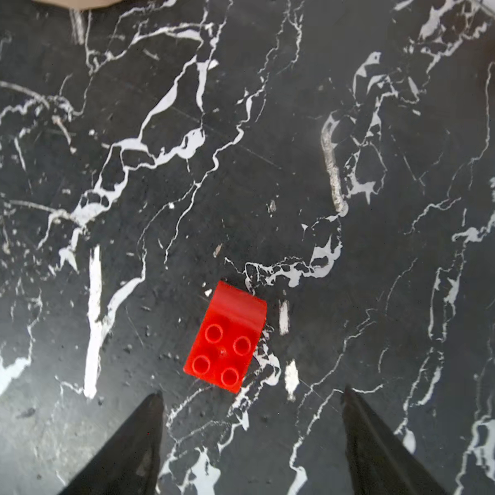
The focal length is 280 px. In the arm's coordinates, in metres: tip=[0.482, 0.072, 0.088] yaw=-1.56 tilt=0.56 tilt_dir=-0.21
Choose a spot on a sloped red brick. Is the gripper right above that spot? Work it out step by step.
Sloped red brick: at (225, 343)
Going straight down, the gripper lands at: (242, 361)
Gap right in the image ≈ -0.009 m
Gap up in the image ≈ 0.010 m
Image right, in the arm's axes = (cos(yaw), sin(yaw)) = (cos(-1.56), sin(-1.56)) = (0.011, -1.000)
Image up, in the arm's axes = (-sin(yaw), cos(yaw)) = (1.000, 0.011)
Move = gap right × image right + gap up × image up = -0.009 × (0.011, -1.000) + 0.010 × (1.000, 0.011) = (0.010, 0.009) m
Target = tip + move = (0.482, 0.072) + (0.010, 0.009) = (0.492, 0.081) m
Length of the move = √(0.010² + 0.009²) = 0.013 m
Lined up (within 0.02 m)? 0.013 < 0.02, so yes
